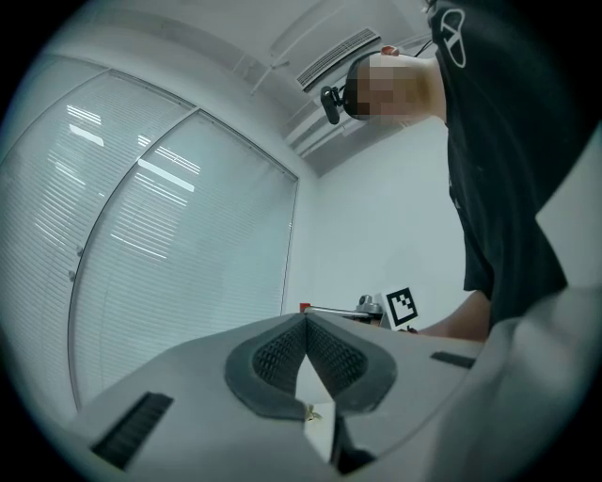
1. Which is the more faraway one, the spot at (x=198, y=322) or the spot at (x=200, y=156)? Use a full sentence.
When the spot at (x=198, y=322) and the spot at (x=200, y=156) are compared by camera distance, the farther is the spot at (x=200, y=156).
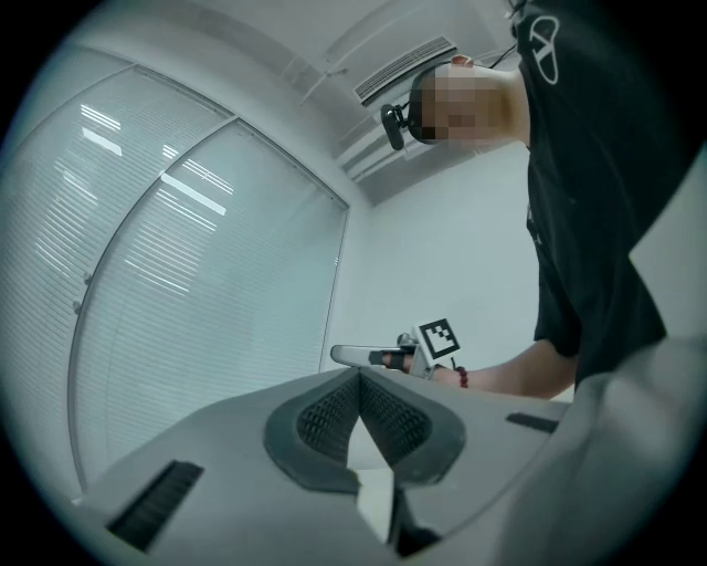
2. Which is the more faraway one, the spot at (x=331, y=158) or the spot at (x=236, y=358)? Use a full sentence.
When the spot at (x=331, y=158) and the spot at (x=236, y=358) are compared by camera distance, the farther is the spot at (x=331, y=158).
